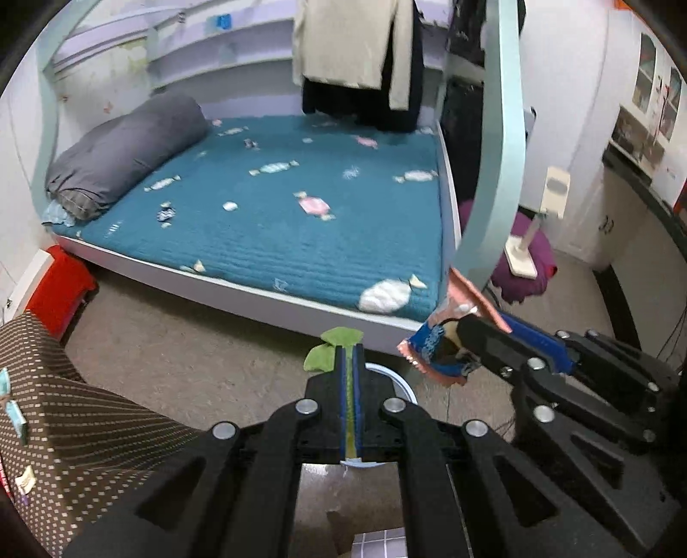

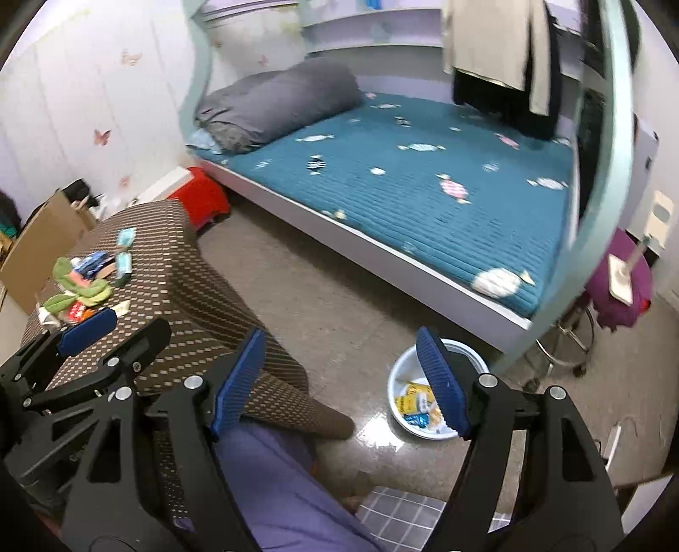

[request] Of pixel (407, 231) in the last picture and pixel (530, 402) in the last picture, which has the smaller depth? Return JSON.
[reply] {"estimate": "pixel (530, 402) in the last picture"}
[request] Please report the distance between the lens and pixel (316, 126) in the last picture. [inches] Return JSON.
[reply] {"estimate_in": 48.4}
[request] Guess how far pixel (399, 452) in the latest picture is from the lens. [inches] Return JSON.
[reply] {"estimate_in": 24.4}
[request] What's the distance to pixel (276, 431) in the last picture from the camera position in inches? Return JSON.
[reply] {"estimate_in": 14.7}
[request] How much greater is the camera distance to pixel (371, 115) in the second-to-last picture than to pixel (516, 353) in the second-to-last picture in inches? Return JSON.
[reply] {"estimate_in": 36.8}
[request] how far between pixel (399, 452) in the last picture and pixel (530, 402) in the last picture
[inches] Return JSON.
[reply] {"estimate_in": 30.4}
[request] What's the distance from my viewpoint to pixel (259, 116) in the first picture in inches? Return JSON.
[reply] {"estimate_in": 52.0}
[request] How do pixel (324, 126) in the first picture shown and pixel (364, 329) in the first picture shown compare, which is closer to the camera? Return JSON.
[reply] {"estimate": "pixel (364, 329) in the first picture shown"}
